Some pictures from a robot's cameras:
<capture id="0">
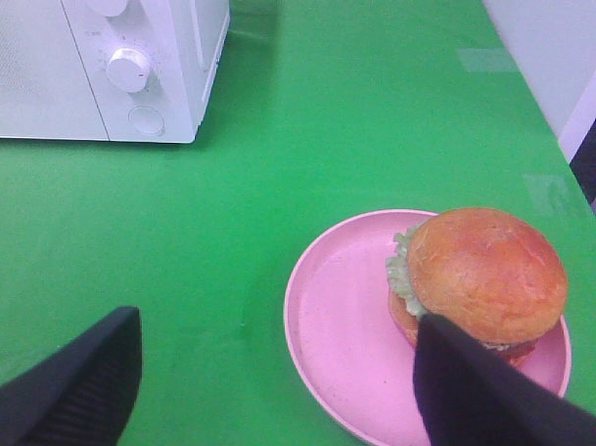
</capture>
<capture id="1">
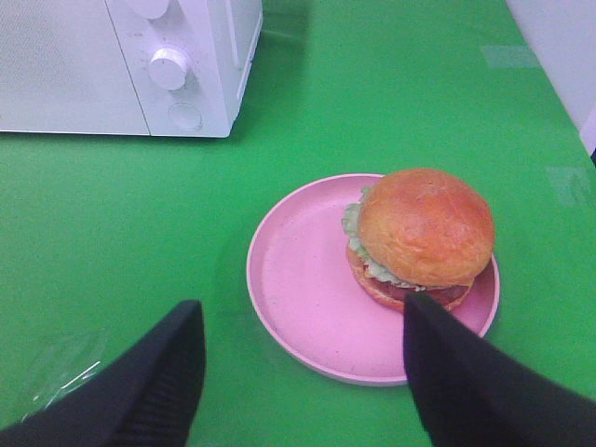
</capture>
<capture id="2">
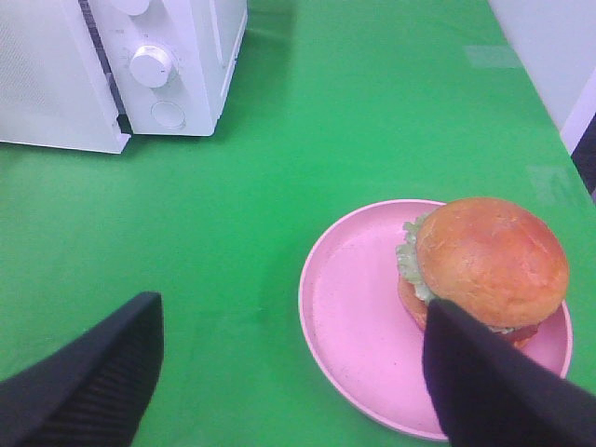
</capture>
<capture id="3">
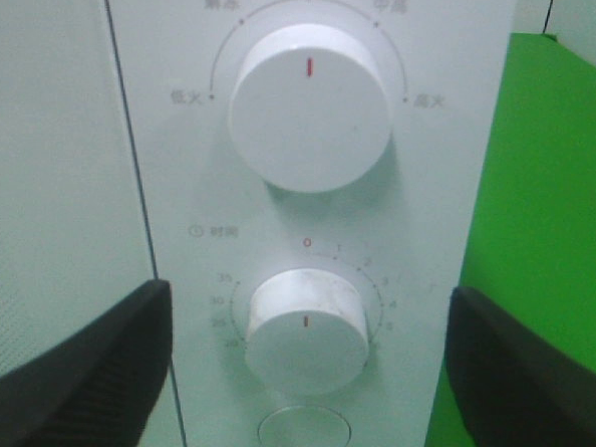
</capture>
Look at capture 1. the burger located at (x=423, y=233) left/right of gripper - right
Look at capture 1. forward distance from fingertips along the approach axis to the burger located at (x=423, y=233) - 193 mm
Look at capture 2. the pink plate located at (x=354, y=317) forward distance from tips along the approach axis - 215 mm
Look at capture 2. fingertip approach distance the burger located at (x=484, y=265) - 163 mm
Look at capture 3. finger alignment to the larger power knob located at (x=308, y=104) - left: 1 mm, then up: 50 mm
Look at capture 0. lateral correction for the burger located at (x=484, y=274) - right: 126 mm
